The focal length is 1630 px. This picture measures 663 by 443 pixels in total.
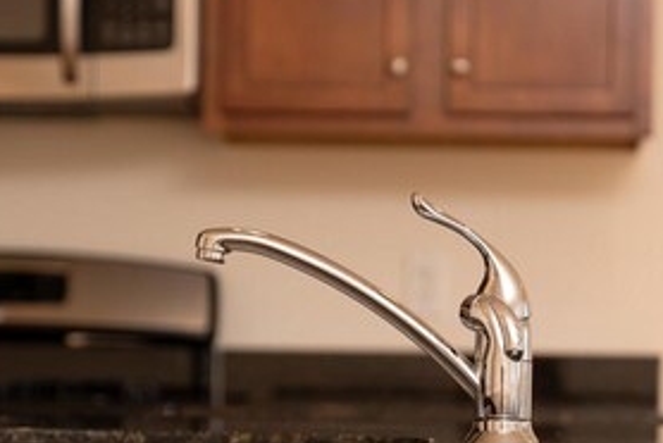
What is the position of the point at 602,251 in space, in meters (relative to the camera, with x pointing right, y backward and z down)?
(0.49, -2.93, 0.05)

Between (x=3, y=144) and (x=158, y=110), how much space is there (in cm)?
32

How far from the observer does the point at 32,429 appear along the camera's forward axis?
1.61 m

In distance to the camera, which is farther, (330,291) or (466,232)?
(330,291)

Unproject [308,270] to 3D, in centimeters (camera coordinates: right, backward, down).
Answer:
(-2, -129, 4)

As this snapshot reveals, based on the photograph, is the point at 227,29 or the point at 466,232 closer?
the point at 466,232

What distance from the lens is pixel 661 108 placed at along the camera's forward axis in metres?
2.94

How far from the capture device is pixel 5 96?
273cm

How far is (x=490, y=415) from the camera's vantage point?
130cm

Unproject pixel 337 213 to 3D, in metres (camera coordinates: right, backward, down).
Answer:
(0.01, -2.98, -0.01)

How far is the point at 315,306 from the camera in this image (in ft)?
9.80

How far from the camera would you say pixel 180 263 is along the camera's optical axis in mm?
3006

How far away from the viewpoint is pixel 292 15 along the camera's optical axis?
2697mm

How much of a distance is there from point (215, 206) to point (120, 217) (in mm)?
176

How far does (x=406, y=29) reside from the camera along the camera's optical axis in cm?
268

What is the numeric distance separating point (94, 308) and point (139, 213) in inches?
8.2

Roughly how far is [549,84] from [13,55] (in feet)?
2.86

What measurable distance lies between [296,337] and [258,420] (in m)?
0.87

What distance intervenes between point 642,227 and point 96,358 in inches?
39.7

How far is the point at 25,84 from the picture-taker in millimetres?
2722

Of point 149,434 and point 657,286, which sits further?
point 657,286
